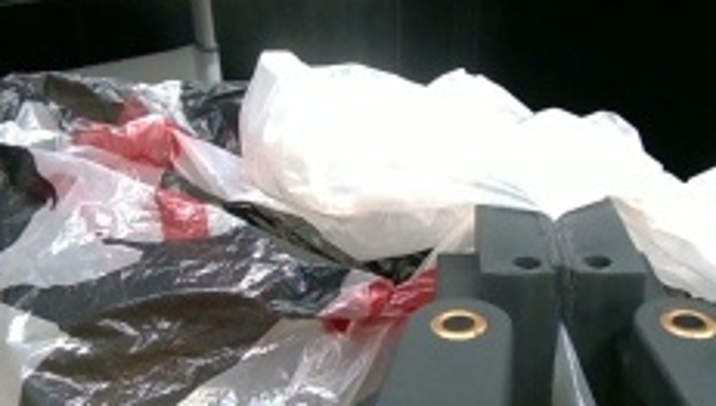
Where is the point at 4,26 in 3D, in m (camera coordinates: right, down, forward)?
(-0.837, -0.428, 1.752)

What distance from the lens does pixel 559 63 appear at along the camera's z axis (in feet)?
4.82

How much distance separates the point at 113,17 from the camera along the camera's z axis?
188.1cm

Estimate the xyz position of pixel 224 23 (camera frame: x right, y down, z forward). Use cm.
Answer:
(-39.9, -55.4, 213.9)

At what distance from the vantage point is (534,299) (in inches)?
3.17

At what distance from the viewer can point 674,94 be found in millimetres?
1261

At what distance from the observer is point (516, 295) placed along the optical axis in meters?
0.08

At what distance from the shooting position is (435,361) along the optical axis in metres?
0.07

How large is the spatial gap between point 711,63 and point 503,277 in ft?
4.29

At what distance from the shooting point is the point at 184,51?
1948 millimetres

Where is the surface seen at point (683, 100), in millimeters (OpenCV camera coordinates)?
(644, -202, 1248)

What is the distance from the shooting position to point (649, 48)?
1.28 metres

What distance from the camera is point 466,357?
0.07 meters

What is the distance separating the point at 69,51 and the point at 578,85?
4.268 feet

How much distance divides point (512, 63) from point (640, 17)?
0.36 meters
